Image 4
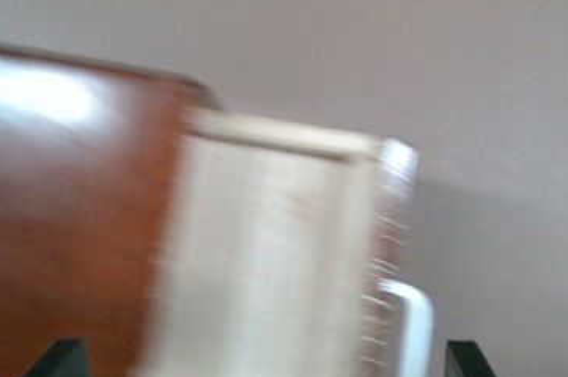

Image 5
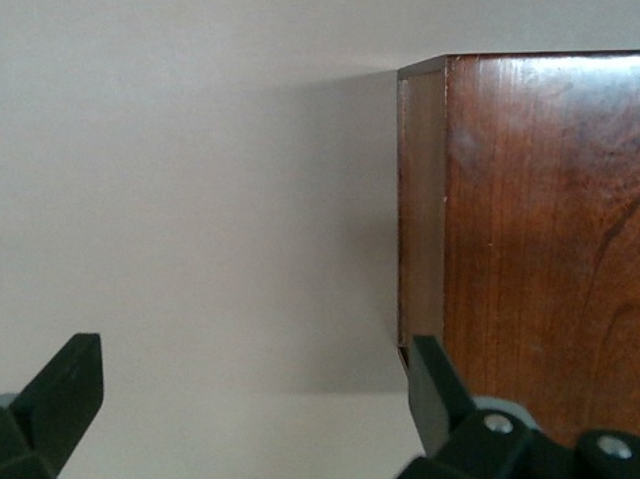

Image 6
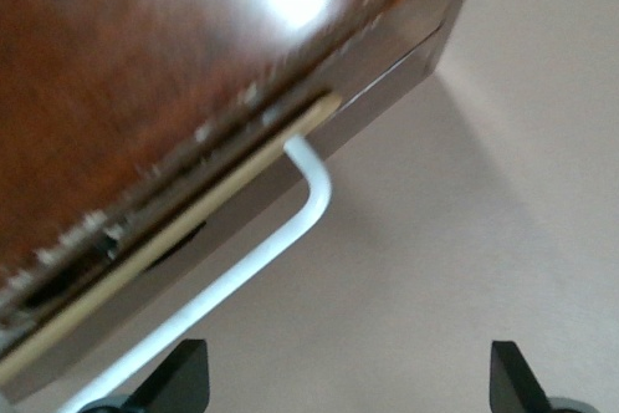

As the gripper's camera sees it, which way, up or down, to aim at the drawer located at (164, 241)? up
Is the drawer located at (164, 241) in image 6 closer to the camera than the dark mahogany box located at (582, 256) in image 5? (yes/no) yes
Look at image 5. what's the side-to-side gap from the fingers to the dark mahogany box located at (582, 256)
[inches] 9.7 in to the right
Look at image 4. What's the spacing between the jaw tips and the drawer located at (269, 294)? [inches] about 8.4 in
